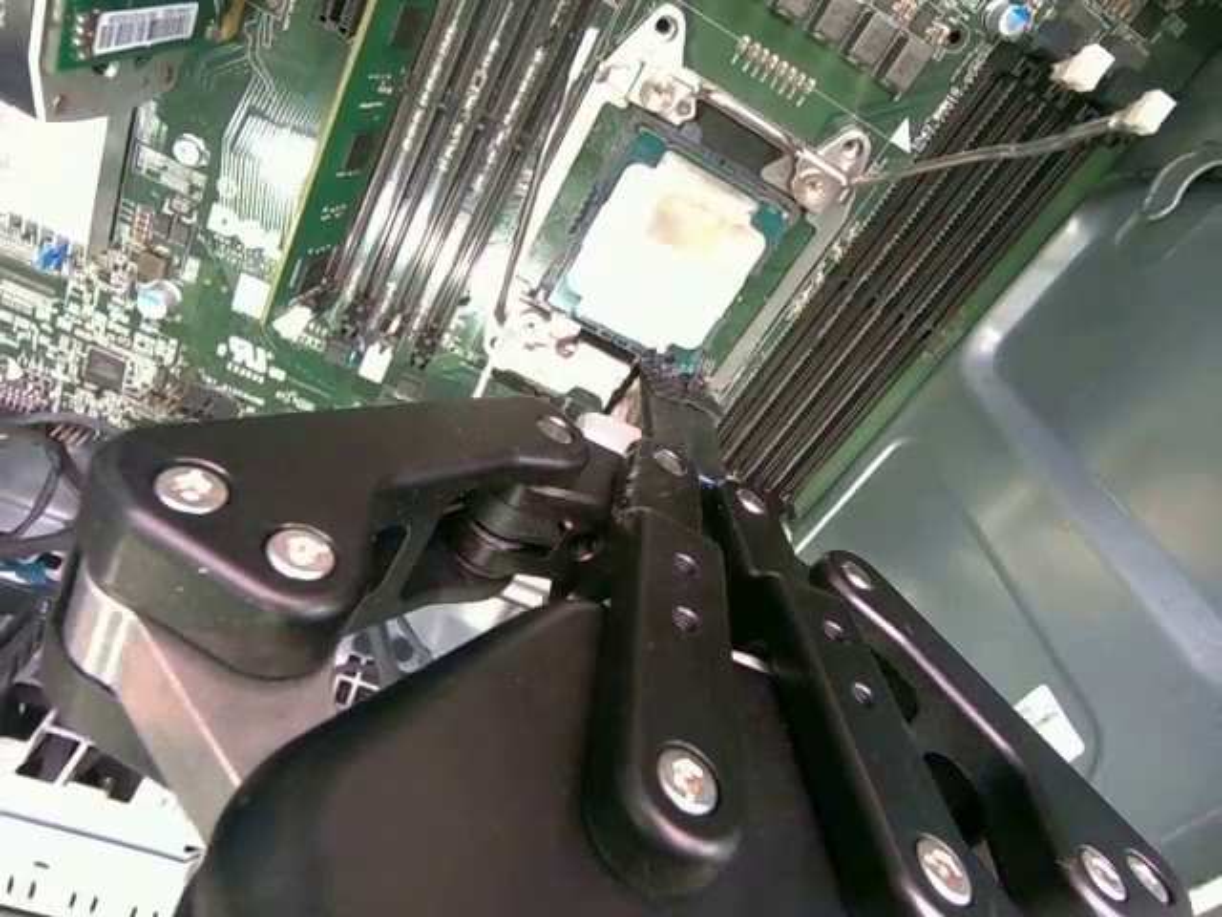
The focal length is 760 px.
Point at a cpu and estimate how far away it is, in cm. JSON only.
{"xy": [671, 251], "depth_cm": 20.0}
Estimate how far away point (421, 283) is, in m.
0.21
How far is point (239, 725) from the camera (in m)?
0.06
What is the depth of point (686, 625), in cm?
8.4
